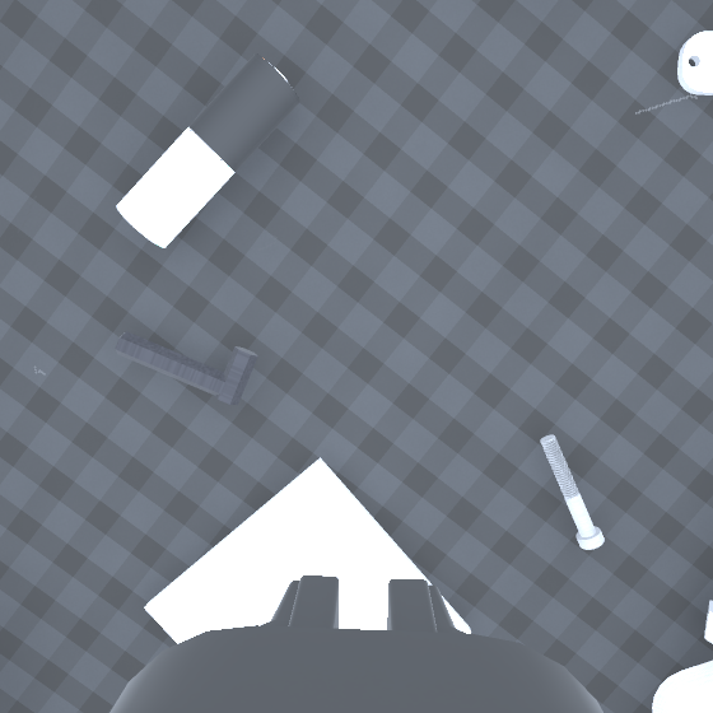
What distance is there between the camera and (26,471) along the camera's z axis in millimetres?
239

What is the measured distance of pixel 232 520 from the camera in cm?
24.1

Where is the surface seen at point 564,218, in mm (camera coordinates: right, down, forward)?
(76, -50, 229)

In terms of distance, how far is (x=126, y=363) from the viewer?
235 millimetres

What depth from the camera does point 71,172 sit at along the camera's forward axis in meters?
0.23

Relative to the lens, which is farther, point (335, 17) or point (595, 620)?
point (595, 620)

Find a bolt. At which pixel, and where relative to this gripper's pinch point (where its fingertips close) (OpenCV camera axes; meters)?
(572,495), offset (0.078, -0.008, 0.088)

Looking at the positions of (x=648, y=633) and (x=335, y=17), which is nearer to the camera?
(x=335, y=17)

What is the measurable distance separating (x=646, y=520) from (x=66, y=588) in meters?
0.23

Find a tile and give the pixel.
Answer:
(285, 551)

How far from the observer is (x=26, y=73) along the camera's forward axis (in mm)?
224

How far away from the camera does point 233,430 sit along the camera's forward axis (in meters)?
0.24

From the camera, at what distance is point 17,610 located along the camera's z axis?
24.5 centimetres

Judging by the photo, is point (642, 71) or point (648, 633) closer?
point (642, 71)

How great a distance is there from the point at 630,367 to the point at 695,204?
0.06m

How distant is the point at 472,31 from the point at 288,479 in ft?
0.58

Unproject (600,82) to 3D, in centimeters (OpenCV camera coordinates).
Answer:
(8.7, -9.8, 22.4)

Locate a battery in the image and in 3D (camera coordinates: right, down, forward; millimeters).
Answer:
(209, 152), at (-48, -67, 207)

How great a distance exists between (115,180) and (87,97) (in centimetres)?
3.0

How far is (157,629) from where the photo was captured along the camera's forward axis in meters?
0.25
